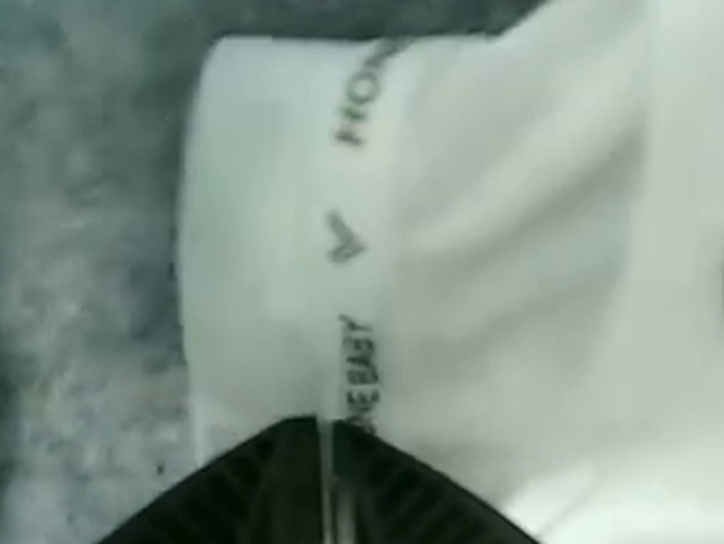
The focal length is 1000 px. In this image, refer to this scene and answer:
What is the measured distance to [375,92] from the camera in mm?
110

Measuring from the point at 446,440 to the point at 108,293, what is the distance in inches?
1.79

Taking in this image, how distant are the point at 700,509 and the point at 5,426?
0.089m

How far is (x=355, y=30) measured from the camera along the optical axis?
0.373 feet

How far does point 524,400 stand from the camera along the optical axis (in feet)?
0.395

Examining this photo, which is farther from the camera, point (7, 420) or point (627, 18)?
point (7, 420)

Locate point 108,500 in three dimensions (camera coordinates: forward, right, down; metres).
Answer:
(0.134, -0.034, 0.030)

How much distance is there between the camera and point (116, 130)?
0.389 feet

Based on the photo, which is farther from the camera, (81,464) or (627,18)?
(81,464)

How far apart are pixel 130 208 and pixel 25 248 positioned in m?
0.014

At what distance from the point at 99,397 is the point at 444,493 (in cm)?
4.7

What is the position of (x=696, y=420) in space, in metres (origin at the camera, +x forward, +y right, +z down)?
(0.121, 0.040, 0.018)

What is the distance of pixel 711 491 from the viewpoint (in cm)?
12.4

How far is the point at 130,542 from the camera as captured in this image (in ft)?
0.342

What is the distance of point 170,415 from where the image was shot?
0.424 ft

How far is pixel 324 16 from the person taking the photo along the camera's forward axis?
0.372 ft

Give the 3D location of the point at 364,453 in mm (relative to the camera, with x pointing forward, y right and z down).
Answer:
(121, 0, 22)

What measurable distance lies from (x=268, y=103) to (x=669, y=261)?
4.9cm

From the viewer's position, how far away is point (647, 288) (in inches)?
4.52

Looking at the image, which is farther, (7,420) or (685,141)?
(7,420)
